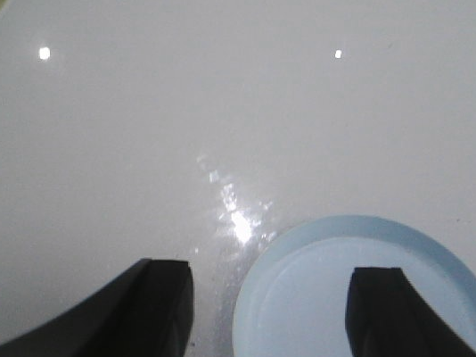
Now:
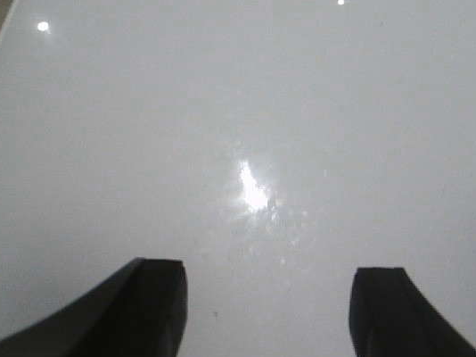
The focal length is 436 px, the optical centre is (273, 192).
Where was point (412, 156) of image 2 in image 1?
[424, 180]
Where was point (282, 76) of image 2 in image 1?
[287, 87]
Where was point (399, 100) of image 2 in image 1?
[411, 121]
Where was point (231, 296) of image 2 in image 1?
[213, 320]
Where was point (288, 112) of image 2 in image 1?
[291, 124]
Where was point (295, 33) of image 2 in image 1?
[303, 46]
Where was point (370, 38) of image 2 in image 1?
[382, 58]
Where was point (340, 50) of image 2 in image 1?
[350, 66]
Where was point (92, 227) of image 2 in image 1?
[60, 229]
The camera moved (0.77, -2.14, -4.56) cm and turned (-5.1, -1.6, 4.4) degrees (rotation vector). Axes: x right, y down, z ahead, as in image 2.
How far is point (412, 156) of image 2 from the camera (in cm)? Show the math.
Match in image 1: (424, 180)
Lens distortion: small
Without the rotation = (424, 180) rotated by (5.1, 1.6, -4.4) degrees = (436, 128)
Shift in y = 128 - 156 = -28 px
Pixels from centre = 128 - 192 = -64 px
Depth = (focal length × move down - pixels from centre × move ahead) / shift = (436 × (-2.14) - (-64) × (-4.56)) / (-28) = (-933.04 - 291.84) / (-28) = -1224.88 / (-28) = 43.7 cm
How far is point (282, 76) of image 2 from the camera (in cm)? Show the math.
Match in image 1: (287, 87)
Lens distortion: small
Without the rotation = (287, 87) rotated by (5.1, 1.6, -4.4) degrees = (290, 44)
Shift in y = 44 - 76 = -32 px
Pixels from centre = 44 - 192 = -148 px
Depth = (focal length × move down - pixels from centre × move ahead) / shift = (436 × (-2.14) - (-148) × (-4.56)) / (-32) = (-933.04 - 674.88) / (-32) = -1607.92 / (-32) = 50.2 cm
